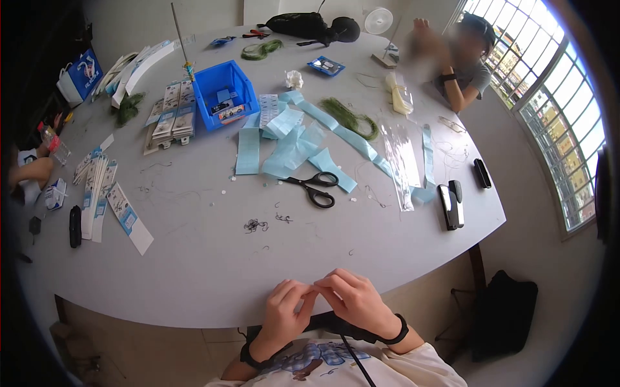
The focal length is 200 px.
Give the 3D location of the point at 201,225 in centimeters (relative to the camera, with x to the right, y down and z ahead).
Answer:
(-19.5, 5.6, 31.6)

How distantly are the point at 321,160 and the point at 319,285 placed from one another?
0.801 feet

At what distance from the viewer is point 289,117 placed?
42.3 centimetres

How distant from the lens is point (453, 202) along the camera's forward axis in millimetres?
390

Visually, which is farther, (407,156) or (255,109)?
(407,156)

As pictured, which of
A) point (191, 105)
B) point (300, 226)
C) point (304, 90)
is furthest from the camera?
point (304, 90)

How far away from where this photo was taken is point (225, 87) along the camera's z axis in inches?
17.74

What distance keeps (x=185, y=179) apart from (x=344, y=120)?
395 mm

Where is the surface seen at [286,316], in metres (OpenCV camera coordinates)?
(-0.031, 0.164, 0.227)

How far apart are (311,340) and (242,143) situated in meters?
0.440

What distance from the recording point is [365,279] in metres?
0.243

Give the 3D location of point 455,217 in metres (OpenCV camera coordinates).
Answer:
(0.352, 0.057, 0.379)

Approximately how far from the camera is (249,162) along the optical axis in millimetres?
379

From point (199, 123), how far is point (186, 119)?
3.9 cm

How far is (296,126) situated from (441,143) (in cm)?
47.9

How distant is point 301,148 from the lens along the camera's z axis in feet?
1.334

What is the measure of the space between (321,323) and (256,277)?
248mm

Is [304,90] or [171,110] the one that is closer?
[171,110]

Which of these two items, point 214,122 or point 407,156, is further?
point 407,156

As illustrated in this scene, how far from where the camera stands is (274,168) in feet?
1.203

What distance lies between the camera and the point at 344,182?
1.303 feet

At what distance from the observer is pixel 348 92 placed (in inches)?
20.74

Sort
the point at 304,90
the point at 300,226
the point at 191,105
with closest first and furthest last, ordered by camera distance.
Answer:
the point at 300,226
the point at 191,105
the point at 304,90
